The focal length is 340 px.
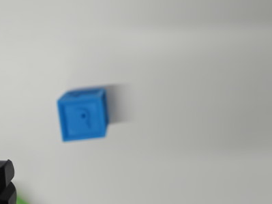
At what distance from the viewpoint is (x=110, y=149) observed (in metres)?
0.489

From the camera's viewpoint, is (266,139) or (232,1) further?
(266,139)

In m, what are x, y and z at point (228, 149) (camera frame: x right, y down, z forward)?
(0.132, 0.068, 0.488)

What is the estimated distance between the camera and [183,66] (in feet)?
1.512

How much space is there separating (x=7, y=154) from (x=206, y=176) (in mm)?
277

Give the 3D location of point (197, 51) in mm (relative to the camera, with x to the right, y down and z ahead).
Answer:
(82, -68, 456)

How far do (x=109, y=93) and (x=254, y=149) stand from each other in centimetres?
22.0

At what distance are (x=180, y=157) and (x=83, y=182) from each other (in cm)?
14.1

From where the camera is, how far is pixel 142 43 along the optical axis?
0.454 metres

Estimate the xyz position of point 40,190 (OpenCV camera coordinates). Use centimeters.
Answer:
(-13.2, 12.2, 50.3)

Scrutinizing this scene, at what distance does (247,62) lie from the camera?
45.9cm

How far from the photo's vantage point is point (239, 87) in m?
0.467

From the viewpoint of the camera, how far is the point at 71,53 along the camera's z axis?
0.458 metres

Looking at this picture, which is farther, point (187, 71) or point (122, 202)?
point (122, 202)

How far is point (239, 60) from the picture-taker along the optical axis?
0.458 meters

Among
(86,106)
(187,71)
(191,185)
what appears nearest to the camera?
(86,106)

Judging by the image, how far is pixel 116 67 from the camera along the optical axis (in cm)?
46.2

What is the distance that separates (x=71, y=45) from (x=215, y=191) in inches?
11.30

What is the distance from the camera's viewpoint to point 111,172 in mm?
497

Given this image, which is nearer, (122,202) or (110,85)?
(110,85)

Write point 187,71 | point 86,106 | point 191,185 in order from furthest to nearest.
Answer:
point 191,185 → point 187,71 → point 86,106

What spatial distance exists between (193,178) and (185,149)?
0.045 m

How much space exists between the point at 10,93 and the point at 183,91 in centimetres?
23.1
